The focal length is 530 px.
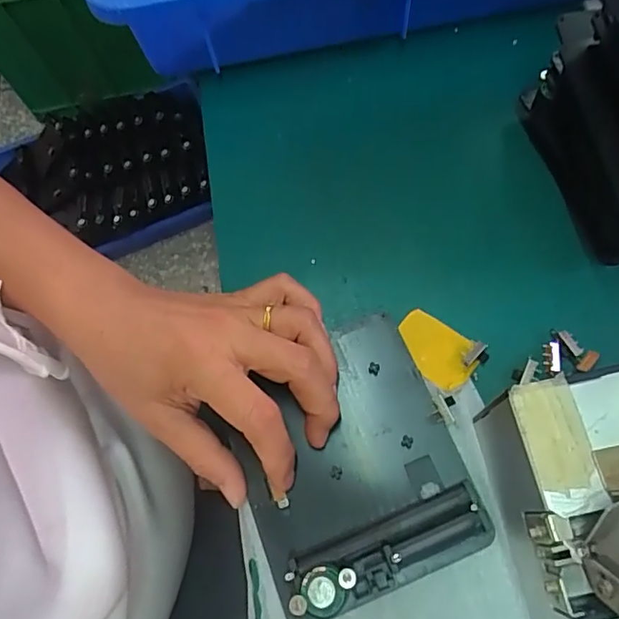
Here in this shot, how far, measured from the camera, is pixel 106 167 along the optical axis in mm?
1146

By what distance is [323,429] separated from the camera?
27.6 cm

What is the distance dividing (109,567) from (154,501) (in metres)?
0.064

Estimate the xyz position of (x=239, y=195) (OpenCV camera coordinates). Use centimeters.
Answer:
(-7.4, -12.1, 56.5)

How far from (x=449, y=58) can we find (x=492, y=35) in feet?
0.124

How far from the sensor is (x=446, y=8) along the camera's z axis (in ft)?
1.159

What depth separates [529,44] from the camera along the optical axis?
1.214ft

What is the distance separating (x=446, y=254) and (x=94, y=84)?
1.088m

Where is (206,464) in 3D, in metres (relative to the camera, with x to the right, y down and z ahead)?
(-0.053, 0.079, 0.281)

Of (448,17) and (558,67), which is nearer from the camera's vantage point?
(558,67)

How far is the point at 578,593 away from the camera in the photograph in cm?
20.0

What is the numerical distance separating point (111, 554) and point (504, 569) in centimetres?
20.7

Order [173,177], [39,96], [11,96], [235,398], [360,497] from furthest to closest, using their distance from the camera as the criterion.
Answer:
[11,96], [39,96], [173,177], [360,497], [235,398]

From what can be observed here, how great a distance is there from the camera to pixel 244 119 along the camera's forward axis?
46.8 centimetres

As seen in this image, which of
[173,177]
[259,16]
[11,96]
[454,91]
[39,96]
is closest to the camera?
[259,16]

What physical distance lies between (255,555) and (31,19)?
124.5cm

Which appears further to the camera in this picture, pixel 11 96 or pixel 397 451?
pixel 11 96

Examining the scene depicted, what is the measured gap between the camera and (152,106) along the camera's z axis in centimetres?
123.9

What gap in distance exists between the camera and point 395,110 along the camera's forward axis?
1.546 feet

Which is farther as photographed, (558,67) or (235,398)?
(558,67)

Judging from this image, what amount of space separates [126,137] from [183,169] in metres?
0.167

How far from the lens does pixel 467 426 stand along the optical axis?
285mm

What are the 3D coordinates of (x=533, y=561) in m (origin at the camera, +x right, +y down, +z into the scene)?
(0.109, 0.123, 0.262)
